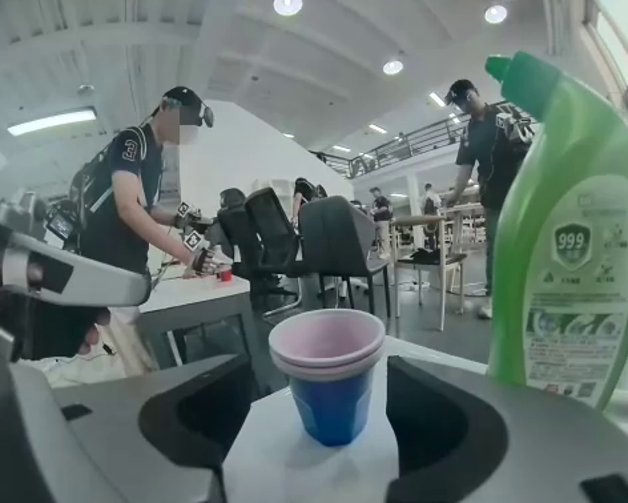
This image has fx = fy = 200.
The spot at pixel (208,246) vs the spot at pixel (269,147): is the first one farther from the camera?
No
The spot at pixel (209,88) vs the spot at pixel (221,160): is the first one farther from the camera?
Yes
The spot at pixel (220,293) vs the spot at pixel (288,167): is the first one farther from the camera?
No
Measure how far the spot at pixel (209,88) and the spot at pixel (221,160) are from each other. Use centimetres.
392 cm
Give me the depth of the spot at pixel (366,81). Use centimetres.
535 cm
how far away is the spot at pixel (269,147) from the spot at pixel (288,167)
Use centimetres.
56 cm
In the actual world, the spot at pixel (208,246) is how far from the spot at pixel (220,293), in centimetres?
19 cm
